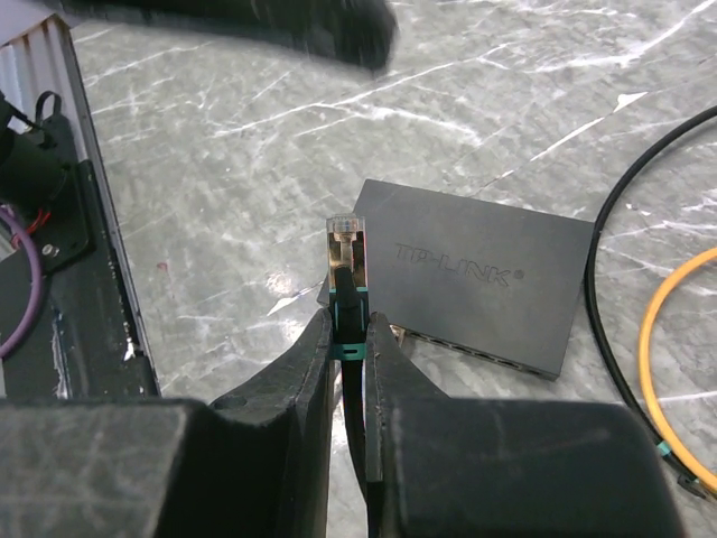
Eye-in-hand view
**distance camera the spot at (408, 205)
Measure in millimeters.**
Depth: 313 mm.

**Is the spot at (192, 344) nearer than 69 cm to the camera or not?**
Yes.

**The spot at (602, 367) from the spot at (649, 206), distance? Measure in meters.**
Roughly 0.12 m in a straight line.

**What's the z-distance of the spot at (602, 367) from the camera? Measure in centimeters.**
Looks like 27 cm.

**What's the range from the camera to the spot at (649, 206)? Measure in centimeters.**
Approximately 29 cm.

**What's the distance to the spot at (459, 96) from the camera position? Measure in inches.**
The spot at (459, 96) sits about 14 in away.

